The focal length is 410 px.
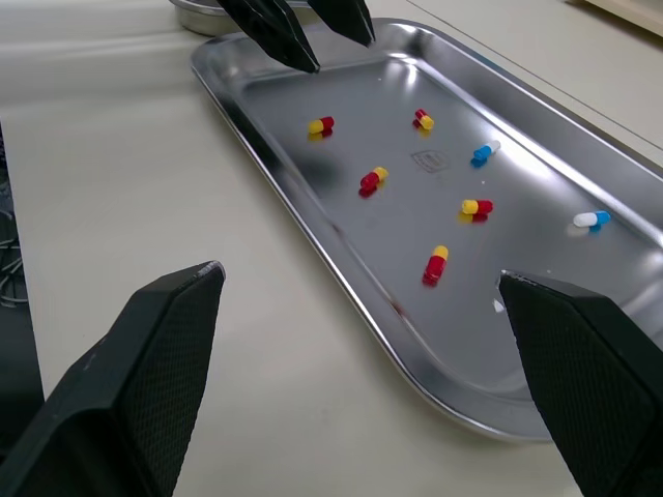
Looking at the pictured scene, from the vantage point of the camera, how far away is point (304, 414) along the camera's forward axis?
0.147m

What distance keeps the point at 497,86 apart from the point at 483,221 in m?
0.132

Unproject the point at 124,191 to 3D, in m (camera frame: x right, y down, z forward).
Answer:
(-0.109, -0.031, 0.212)

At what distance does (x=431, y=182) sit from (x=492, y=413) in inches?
5.86

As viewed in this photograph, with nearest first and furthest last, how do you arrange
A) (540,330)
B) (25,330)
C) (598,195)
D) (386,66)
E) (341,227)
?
(540,330)
(25,330)
(341,227)
(598,195)
(386,66)

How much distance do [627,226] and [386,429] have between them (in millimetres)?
196

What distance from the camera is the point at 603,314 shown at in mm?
71

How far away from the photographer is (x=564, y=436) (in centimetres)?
7.5

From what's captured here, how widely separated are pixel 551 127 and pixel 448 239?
0.425 feet

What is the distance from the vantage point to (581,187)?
25.5 cm

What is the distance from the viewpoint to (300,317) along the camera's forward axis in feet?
0.569

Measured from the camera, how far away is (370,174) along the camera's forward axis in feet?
0.758

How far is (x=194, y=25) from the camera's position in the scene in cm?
33.4

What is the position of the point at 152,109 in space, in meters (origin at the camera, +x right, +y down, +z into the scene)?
(-0.117, -0.093, 0.263)

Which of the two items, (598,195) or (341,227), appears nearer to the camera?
(341,227)

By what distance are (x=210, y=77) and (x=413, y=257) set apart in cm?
16.7

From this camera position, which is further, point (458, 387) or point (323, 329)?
point (323, 329)

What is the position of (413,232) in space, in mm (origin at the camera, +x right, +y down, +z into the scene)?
(43, -10, 214)

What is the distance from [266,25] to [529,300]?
18.6 cm

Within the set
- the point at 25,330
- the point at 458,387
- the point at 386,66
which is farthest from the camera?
the point at 386,66

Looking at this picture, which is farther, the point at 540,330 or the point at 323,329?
the point at 323,329

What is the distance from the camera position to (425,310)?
0.595 feet

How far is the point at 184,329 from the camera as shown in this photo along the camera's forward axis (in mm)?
76
